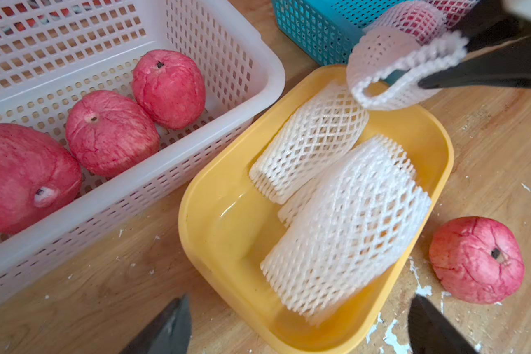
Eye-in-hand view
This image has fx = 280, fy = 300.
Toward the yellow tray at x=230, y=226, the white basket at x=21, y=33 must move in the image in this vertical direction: down.
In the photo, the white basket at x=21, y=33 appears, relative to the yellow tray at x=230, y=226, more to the left.
